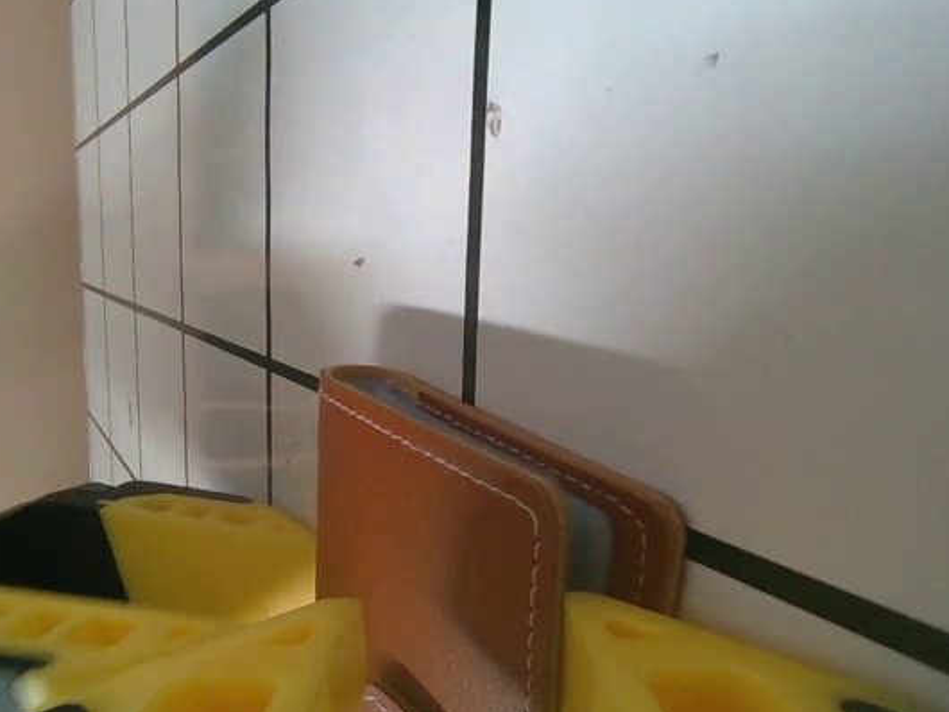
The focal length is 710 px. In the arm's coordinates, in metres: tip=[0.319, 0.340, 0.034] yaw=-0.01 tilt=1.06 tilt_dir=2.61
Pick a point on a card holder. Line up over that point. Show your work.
Card holder: at (444, 560)
Spot straight below the gripper: (470, 628)
Error right in the image ≈ -0.006 m
Error up in the image ≈ 0.008 m
Image right, in the arm's axes = (cos(yaw), sin(yaw)) = (cos(-0.01), sin(-0.01)) = (1.000, -0.010)
Image up, in the arm's axes = (-sin(yaw), cos(yaw)) = (0.010, 1.000)
Move = error right × image right + error up × image up = -0.006 × (1.000, -0.010) + 0.008 × (0.010, 1.000) = (-0.006, 0.008) m
Goal = tip + move = (0.319, 0.340) + (-0.006, 0.008) = (0.313, 0.348) m
Distance to move = √((-0.006)² + 0.008²) = 0.010 m
Lined up already (within 0.02 m)? 0.010 < 0.02, so yes
